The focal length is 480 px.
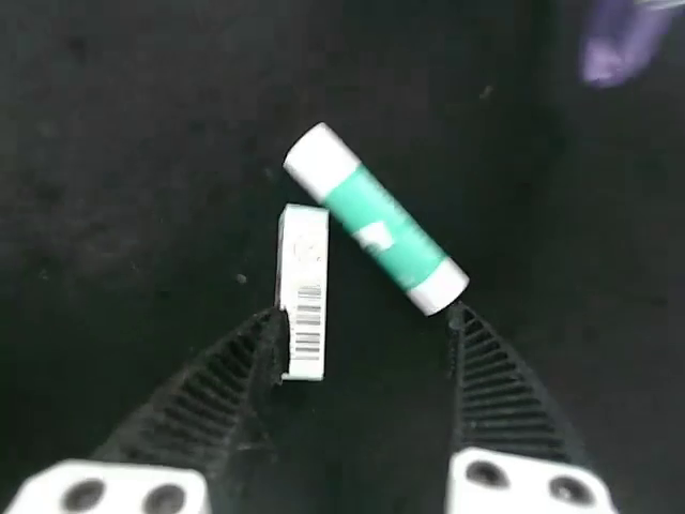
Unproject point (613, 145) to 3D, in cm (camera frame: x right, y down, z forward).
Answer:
(11.9, -5.1, 22.0)

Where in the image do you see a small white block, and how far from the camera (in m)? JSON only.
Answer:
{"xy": [302, 290], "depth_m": 0.162}

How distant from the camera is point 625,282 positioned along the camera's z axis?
207mm

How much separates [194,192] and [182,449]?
4.30 inches

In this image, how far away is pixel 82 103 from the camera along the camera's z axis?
0.172 metres

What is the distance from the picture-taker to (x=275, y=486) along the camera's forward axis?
0.529 ft

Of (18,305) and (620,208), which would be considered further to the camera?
(620,208)

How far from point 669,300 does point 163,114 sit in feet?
0.725

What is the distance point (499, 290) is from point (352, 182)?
0.074m

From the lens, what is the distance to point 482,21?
8.52 inches

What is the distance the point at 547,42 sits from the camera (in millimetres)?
222

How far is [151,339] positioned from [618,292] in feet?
0.608

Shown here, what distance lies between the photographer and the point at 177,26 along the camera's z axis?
0.185 metres

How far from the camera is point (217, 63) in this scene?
0.609ft

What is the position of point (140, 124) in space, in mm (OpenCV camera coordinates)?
(-76, -48, 175)

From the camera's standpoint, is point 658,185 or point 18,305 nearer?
point 18,305

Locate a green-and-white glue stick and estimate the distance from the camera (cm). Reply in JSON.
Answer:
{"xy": [375, 220], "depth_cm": 17.5}

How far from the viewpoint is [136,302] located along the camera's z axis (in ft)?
0.539
